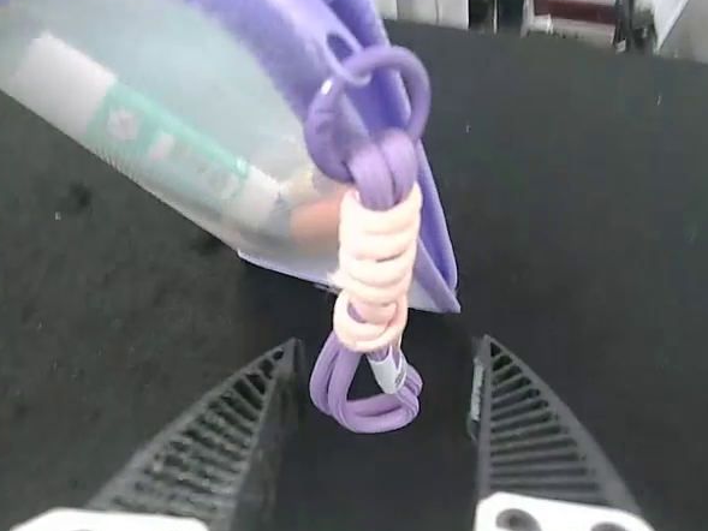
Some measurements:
1. What's the camera's distance to the point at [702, 385]?
A. 15.7 inches B. 10.0 inches C. 24.5 inches D. 38.4 inches
B.
2. Distance of the point at [34, 403] from the lens?
A. 71.3 inches B. 19.2 inches C. 9.9 inches D. 36.9 inches
C.
3. From the camera, how far is the point at [485, 126]?
A. 13.3 inches B. 38.8 inches C. 7.8 inches D. 22.8 inches
A.
4. Is the point at [433, 143] out past 9 inches from the camera?
A. No B. Yes
B.
5. distance camera the point at [581, 525]
A. 4.3 inches B. 1.4 inches C. 2.9 inches D. 2.0 inches
C.
6. Estimate the camera's range to the point at [18, 215].
A. 12.0 inches B. 17.1 inches
A.
7. Checking: how far is the point at [581, 525] from the point at [433, 143]?
A. 11.1 inches B. 35.1 inches C. 19.7 inches D. 6.2 inches
A.
